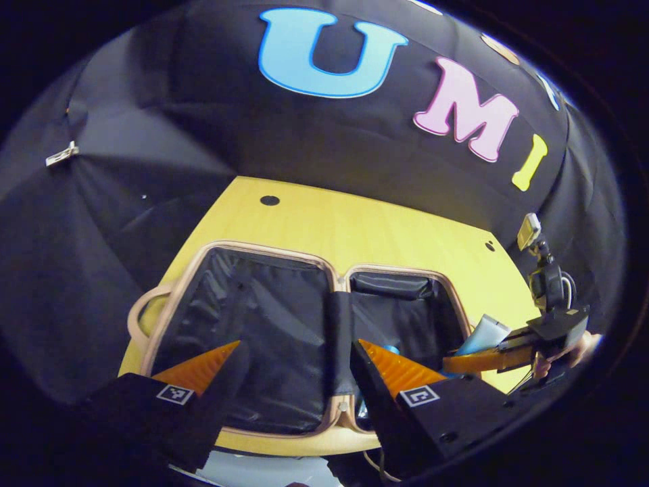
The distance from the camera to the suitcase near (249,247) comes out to 36.7cm.
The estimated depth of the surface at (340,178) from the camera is 62.7cm.
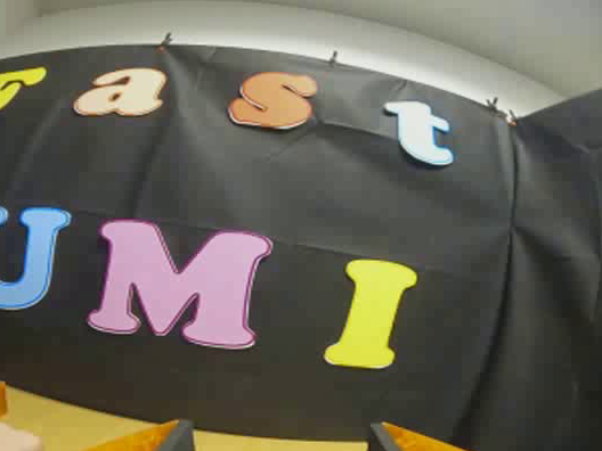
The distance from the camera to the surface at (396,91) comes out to 89.6cm.
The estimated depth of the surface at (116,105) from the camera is 76.8cm.
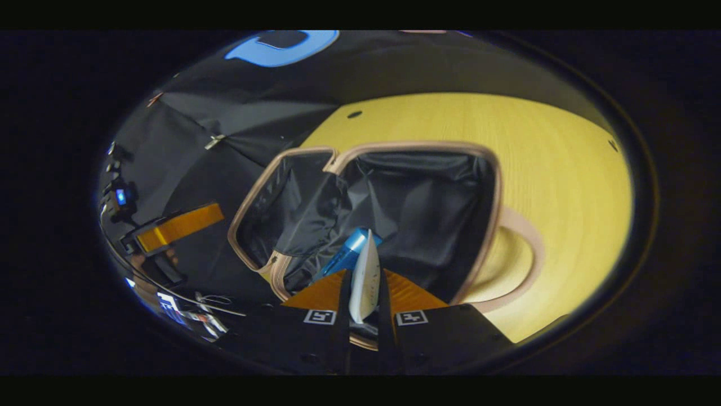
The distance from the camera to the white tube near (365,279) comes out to 11.6cm.
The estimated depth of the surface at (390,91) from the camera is 45.9cm.
